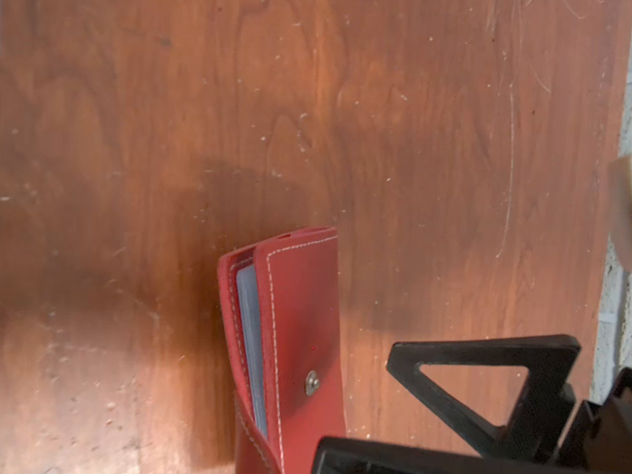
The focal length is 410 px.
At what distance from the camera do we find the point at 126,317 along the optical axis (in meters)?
0.143

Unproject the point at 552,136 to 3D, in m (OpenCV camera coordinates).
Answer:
(0.200, -0.076, 0.375)

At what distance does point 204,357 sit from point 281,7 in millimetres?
141

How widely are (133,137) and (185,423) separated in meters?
0.104

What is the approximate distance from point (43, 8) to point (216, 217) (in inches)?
3.13

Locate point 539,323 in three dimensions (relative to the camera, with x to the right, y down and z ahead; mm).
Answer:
(204, 76, 381)

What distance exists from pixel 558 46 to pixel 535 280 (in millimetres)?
179

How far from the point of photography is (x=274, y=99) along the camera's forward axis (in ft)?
0.609

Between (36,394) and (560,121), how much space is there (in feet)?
1.374

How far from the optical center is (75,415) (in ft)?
0.431

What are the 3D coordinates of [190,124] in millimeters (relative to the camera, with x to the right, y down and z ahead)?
(-48, -38, 160)

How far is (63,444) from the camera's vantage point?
128mm

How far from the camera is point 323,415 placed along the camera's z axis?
0.159m

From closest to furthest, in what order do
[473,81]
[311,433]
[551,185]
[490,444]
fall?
[311,433]
[490,444]
[473,81]
[551,185]

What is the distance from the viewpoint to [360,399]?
0.741 ft

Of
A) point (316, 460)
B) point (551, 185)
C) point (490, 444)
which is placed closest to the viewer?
point (316, 460)

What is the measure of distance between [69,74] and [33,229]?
47mm

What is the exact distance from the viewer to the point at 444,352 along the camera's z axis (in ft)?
0.625

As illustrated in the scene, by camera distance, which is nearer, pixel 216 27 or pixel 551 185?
pixel 216 27

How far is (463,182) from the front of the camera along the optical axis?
28.7cm

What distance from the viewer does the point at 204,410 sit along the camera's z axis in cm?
16.3

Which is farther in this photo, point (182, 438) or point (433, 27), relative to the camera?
point (433, 27)

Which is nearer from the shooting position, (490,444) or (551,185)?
(490,444)
